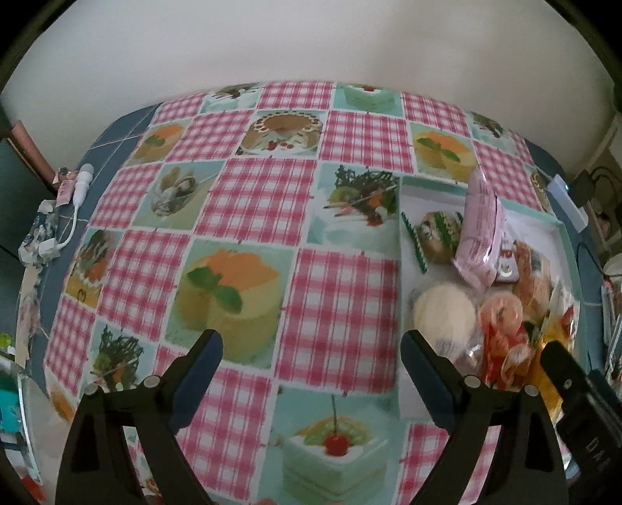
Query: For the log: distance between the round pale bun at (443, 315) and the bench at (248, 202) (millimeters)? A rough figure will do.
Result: 225
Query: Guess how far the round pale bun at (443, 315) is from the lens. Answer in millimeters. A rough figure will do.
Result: 153
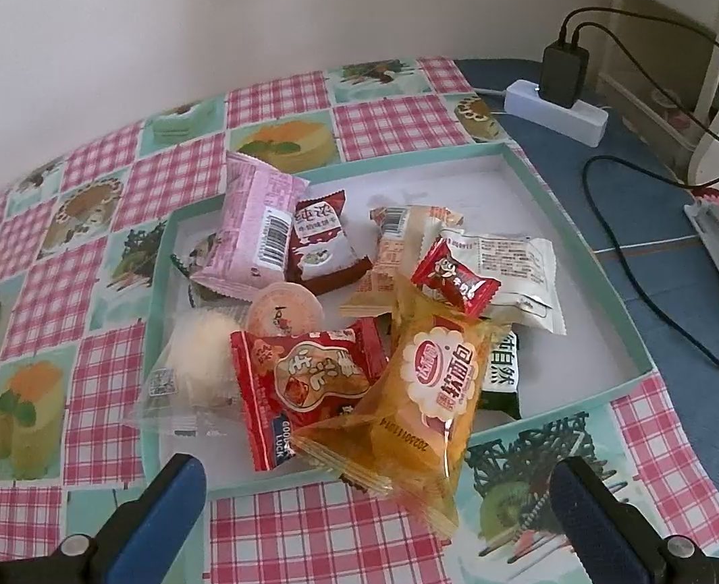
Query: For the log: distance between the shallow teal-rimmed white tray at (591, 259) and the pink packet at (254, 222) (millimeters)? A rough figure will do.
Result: 221
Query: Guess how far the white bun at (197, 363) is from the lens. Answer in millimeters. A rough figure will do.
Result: 205
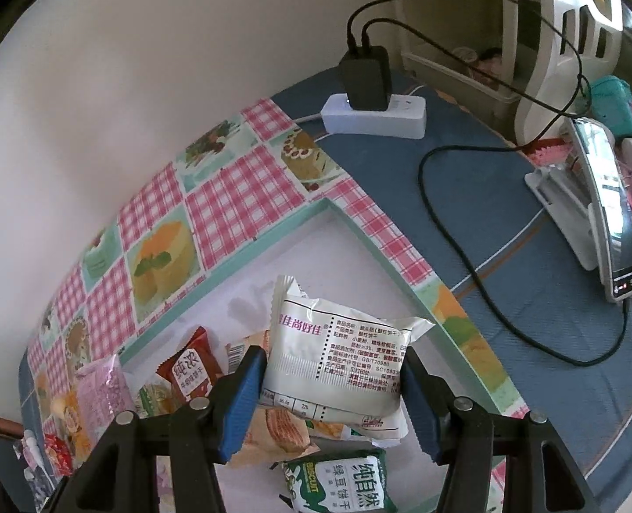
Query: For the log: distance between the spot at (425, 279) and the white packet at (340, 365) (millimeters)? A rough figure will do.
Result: 123
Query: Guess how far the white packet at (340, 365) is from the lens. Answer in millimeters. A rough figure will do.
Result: 99
